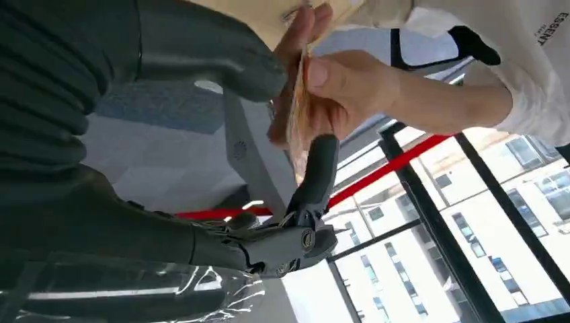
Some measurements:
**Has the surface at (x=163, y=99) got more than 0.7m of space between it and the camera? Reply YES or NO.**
YES

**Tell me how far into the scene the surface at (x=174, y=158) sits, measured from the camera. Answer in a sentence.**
In camera coordinates, the surface at (x=174, y=158) has a depth of 2.24m.

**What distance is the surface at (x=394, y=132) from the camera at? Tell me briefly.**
From the lens, the surface at (x=394, y=132) is about 3.57m away.

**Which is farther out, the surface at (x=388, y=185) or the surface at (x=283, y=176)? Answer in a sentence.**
For the surface at (x=388, y=185) versus the surface at (x=283, y=176), the deeper object is the surface at (x=388, y=185).

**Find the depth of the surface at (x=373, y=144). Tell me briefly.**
The surface at (x=373, y=144) is at a depth of 3.59m.

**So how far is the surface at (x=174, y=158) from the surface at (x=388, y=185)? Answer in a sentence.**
As the crow flies, the surface at (x=174, y=158) to the surface at (x=388, y=185) is 2.50m.

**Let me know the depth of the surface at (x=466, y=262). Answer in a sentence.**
The range from the camera to the surface at (x=466, y=262) is 2.79m.

